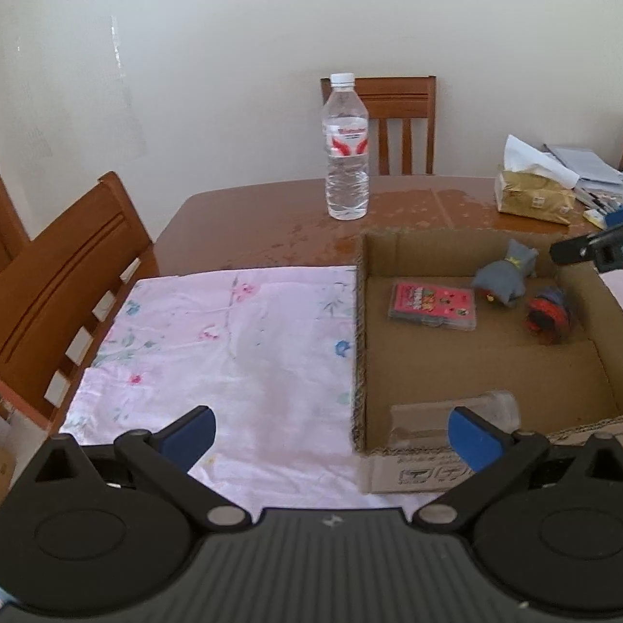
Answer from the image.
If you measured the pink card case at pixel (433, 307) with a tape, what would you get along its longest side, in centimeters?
8.5 cm
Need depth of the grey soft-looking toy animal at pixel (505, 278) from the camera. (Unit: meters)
0.330 m
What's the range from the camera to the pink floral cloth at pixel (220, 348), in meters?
0.355 m
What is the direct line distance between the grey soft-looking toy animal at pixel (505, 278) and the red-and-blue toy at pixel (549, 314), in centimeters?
5.9 cm
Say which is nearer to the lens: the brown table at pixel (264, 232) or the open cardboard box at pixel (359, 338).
The open cardboard box
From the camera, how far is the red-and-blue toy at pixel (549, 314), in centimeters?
29.5 cm
